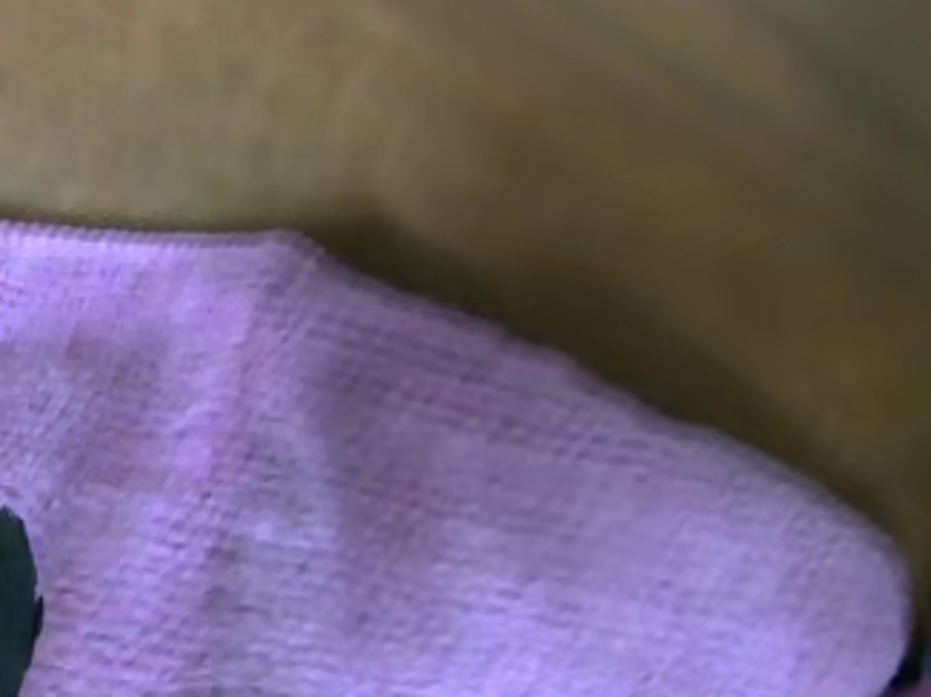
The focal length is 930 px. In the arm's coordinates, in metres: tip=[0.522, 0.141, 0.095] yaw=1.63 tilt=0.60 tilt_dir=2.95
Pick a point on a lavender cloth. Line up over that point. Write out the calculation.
Lavender cloth: pixel (412, 567)
Where the gripper would land: (397, 500)
Offset right in the picture: about 0.003 m
Offset up in the picture: about -0.013 m
Picture right, in the arm's axes = (cos(yaw), sin(yaw)) = (cos(1.63), sin(1.63)) = (-0.059, 0.998)
Picture up, in the arm's axes = (-sin(yaw), cos(yaw)) = (-0.998, -0.059)
Move = offset right * picture right + offset up * picture up = 0.003 * (-0.059, 0.998) + (-0.013) * (-0.998, -0.059) = (0.013, 0.004) m
New position = tip + move = (0.522, 0.141) + (0.013, 0.004) = (0.535, 0.145) m
Distance to move = sqrt(0.013^2 + 0.004^2) = 0.014 m
Lined up before the move (within 0.02 m)? 0.014 < 0.02, so yes
